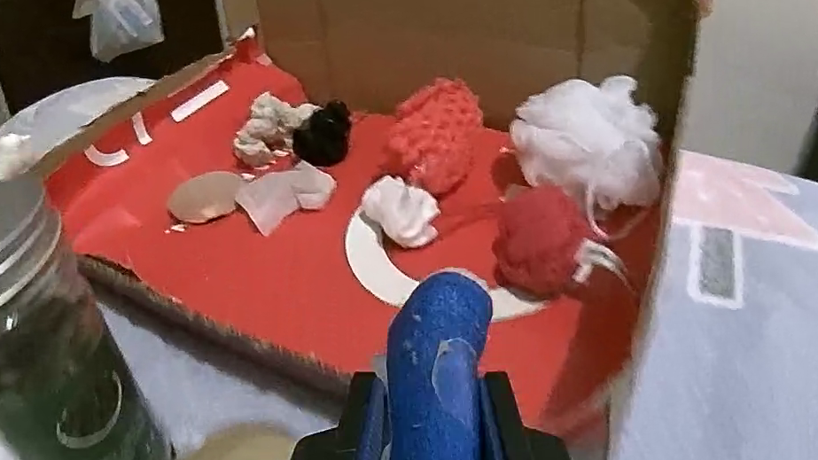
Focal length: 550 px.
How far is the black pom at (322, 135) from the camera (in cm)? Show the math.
Actual span ≈ 4.0 cm
Edge pixels: (292, 135), (350, 135)
Span in the image = 350 − 292 = 58 px
Depth = focal length × actual span ÷ span in the image = 550 × 4.0 ÷ 58 = 37.9 cm
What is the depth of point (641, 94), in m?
0.326
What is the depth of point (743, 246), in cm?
27.6
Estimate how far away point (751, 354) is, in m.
0.215
